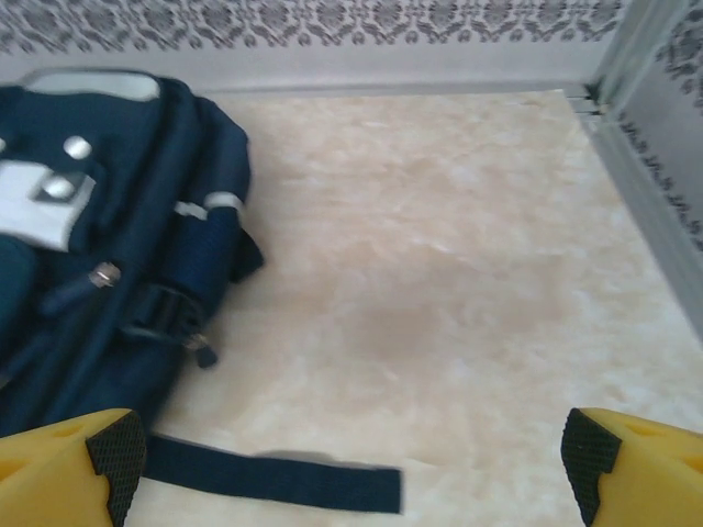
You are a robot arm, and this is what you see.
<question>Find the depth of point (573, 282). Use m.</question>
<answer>roughly 0.352m</answer>
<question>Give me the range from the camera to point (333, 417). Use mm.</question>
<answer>roughly 288mm</answer>
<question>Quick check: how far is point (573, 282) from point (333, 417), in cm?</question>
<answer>roughly 22.3cm</answer>
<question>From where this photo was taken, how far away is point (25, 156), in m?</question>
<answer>roughly 0.283m</answer>
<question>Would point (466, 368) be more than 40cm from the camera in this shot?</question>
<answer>no</answer>
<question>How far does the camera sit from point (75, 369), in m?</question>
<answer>roughly 0.213m</answer>
